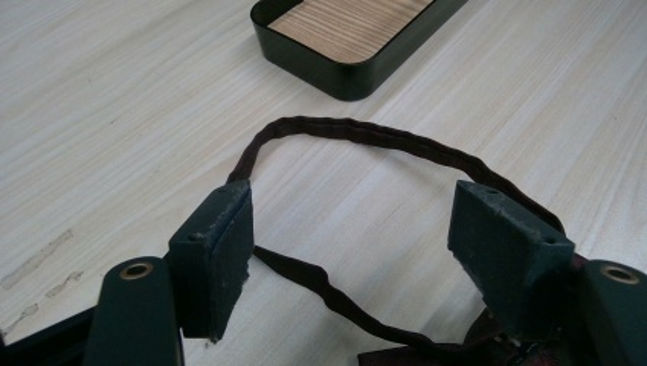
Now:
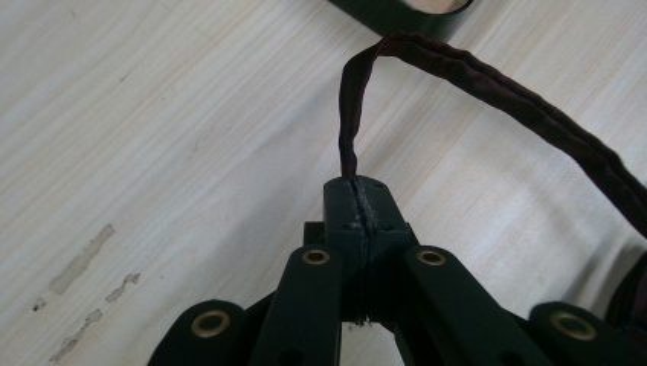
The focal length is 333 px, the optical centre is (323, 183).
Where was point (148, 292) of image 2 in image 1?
[86, 288]
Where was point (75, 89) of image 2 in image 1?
[75, 128]
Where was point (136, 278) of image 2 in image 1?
[79, 275]
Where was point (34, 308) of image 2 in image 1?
out of view
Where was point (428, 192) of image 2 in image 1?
[350, 205]
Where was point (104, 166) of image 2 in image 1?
[79, 184]
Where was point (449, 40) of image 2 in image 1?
[374, 91]
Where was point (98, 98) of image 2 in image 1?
[90, 134]
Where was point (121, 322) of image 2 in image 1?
[53, 316]
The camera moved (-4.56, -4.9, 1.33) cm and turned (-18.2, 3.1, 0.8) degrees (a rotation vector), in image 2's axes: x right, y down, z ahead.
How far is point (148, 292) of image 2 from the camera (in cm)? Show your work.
Match in image 1: (86, 288)
Lens distortion: small
With the camera's turn undone = (86, 288) rotated by (18.2, -3.1, -0.8) degrees = (71, 184)
Parallax in y = 184 − 292 = -108 px
Pixels from centre = 184 − 183 = 1 px
Depth = (focal length × move down − pixels from centre × move ahead) / parallax = (333 × (-4.9) − 1 × 1.33) / (-108) = (-1631.7 − 1.33) / (-108) = -1633.03 / (-108) = 15.1 cm
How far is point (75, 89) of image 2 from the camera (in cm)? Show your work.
Match in image 1: (75, 128)
Lens distortion: small
With the camera's turn undone = (75, 128) rotated by (18.2, -3.1, -0.8) degrees = (13, 8)
Parallax in y = 8 − 89 = -81 px
Pixels from centre = 8 − 183 = -175 px
Depth = (focal length × move down − pixels from centre × move ahead) / parallax = (333 × (-4.9) − (-175) × 1.33) / (-81) = (-1631.7 − (-232.75)) / (-81) = -1398.95 / (-81) = 17.3 cm
